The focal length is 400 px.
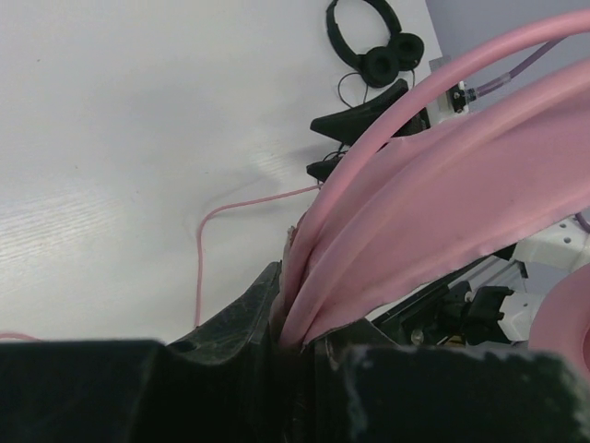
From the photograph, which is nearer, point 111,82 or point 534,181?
point 534,181

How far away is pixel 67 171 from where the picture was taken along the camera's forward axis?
46.1cm

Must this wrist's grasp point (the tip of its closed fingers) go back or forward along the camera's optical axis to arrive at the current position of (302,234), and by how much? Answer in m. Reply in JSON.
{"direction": "back", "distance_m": 0.050}

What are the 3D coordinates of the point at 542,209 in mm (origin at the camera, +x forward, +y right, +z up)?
(75, 48, 2)

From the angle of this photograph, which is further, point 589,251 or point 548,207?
point 589,251

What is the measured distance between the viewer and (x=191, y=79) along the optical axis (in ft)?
1.80

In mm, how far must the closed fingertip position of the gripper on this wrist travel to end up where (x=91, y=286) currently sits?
389

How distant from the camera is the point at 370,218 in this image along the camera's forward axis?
8.6 cm

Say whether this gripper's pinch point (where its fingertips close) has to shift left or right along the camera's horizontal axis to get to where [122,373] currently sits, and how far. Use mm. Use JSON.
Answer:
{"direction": "left", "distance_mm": 17}

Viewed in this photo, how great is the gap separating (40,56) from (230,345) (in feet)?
1.70

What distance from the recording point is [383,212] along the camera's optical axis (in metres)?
0.09

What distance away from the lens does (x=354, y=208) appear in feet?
0.32

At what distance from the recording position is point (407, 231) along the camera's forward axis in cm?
8.6

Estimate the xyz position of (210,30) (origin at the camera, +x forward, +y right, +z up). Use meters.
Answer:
(0.574, -0.119, 0.270)

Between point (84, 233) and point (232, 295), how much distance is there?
193mm

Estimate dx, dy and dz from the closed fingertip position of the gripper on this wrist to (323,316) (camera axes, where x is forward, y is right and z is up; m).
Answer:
(-0.059, 0.003, -0.003)

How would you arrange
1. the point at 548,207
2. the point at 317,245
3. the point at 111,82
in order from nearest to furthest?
the point at 548,207 → the point at 317,245 → the point at 111,82

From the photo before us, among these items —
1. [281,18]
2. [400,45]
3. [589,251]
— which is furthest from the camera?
[400,45]

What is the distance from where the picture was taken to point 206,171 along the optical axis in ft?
1.78

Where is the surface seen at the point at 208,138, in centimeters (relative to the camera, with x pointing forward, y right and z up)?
(55.1, -11.6, 11.2)

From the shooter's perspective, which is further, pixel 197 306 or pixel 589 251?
pixel 197 306

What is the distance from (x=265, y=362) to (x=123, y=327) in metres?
0.43

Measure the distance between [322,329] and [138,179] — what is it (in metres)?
0.46

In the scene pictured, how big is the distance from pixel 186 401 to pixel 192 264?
1.595 feet

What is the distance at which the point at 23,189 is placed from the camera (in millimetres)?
438

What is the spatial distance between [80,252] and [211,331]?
433 mm

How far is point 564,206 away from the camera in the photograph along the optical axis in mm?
74
